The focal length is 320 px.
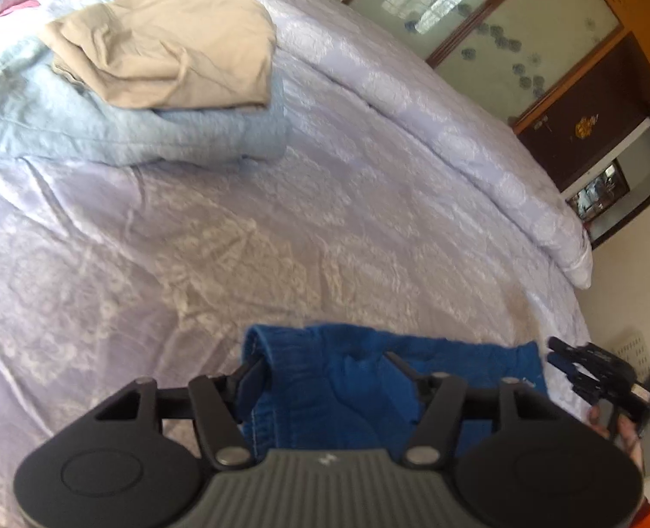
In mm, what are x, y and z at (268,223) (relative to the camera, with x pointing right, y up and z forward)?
(-40, 29, 226)

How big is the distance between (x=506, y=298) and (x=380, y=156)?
0.902 feet

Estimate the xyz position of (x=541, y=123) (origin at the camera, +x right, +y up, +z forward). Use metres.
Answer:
(1.392, 0.942, 1.594)

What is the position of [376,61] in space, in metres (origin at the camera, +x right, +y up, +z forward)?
(0.101, 0.406, 0.543)

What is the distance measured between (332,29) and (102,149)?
574mm

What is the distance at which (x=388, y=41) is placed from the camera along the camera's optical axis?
0.842 m

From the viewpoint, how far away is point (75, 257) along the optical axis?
12.9 cm

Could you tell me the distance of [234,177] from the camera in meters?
0.233

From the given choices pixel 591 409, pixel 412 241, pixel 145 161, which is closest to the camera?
pixel 145 161

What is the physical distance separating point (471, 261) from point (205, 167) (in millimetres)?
352

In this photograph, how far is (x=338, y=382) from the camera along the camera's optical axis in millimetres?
167

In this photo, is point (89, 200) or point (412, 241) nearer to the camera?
point (89, 200)

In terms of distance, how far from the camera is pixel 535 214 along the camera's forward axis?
0.673m

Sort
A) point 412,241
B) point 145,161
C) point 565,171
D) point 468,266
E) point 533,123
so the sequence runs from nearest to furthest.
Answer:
point 145,161 → point 412,241 → point 468,266 → point 533,123 → point 565,171

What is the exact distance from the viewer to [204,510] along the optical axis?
0.129 feet

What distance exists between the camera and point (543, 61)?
4.147 feet

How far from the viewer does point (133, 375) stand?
0.392ft

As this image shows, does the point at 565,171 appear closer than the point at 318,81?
No

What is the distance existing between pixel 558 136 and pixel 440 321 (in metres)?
2.221

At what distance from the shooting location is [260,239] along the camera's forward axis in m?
0.212

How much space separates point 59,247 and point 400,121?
1.946 feet

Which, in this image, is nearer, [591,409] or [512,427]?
[512,427]

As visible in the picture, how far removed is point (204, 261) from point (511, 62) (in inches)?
78.08
